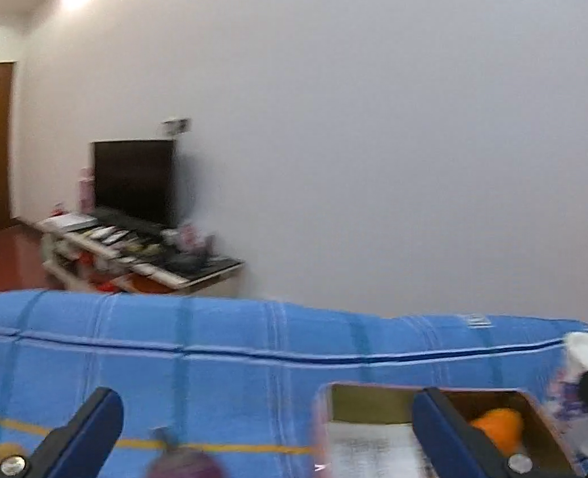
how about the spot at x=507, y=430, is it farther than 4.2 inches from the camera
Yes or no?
Yes
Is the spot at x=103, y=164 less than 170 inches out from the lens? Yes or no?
Yes
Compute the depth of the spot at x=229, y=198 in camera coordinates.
158.5 centimeters
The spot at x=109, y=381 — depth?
22.9 centimeters
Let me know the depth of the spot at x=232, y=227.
159.9 centimeters
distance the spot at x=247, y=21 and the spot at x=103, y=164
116.1 centimeters
